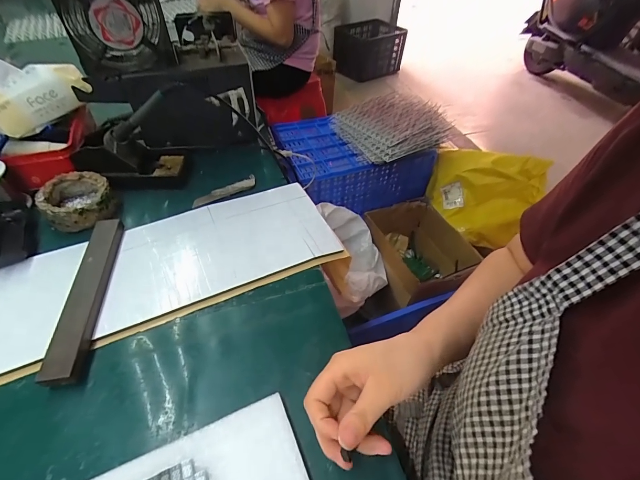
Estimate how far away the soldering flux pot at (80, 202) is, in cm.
45.6
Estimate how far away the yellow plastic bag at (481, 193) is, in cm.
120.8
